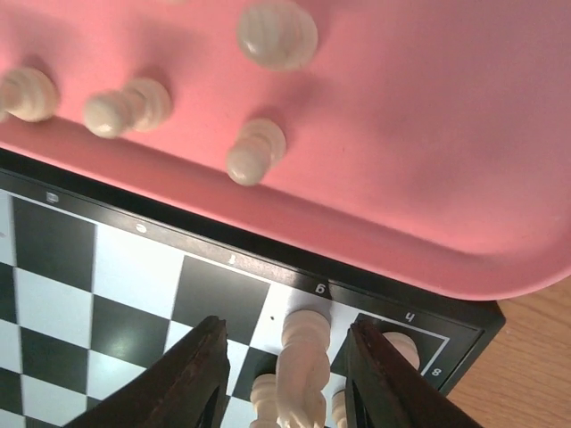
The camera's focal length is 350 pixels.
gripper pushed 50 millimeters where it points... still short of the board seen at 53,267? no
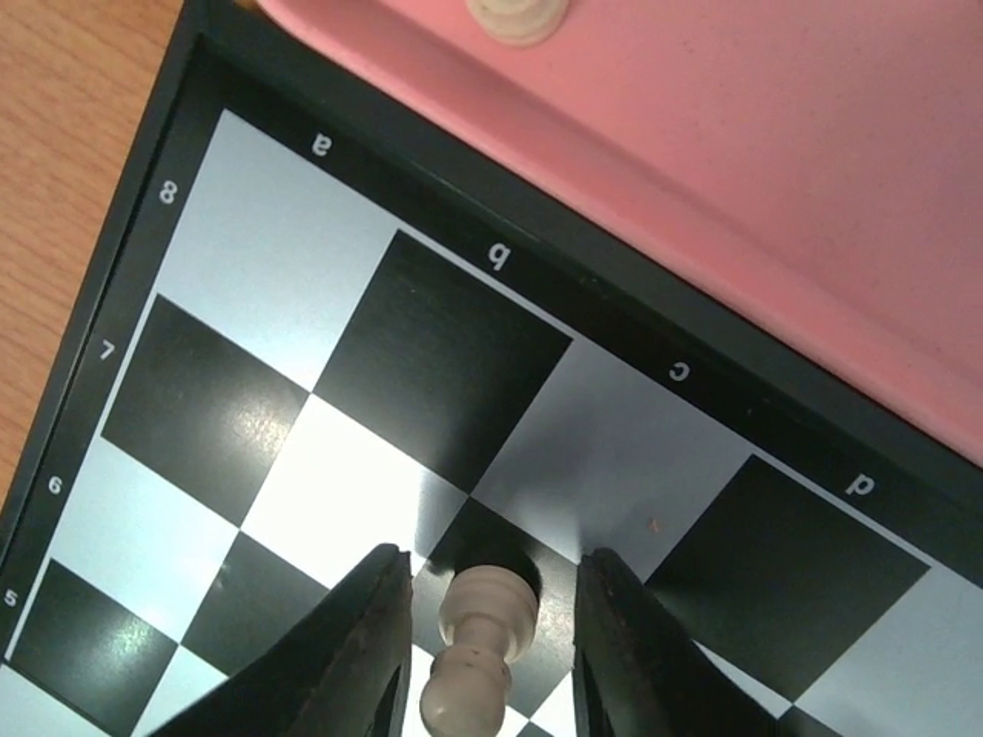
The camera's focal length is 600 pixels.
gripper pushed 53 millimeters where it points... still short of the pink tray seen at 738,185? no
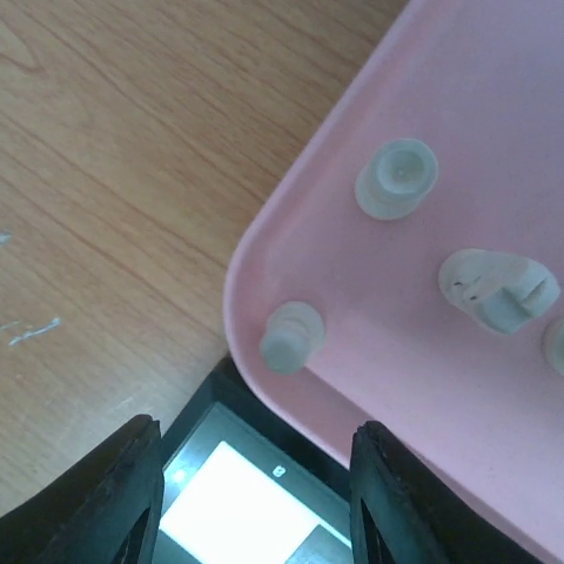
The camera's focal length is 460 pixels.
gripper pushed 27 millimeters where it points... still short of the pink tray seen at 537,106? yes
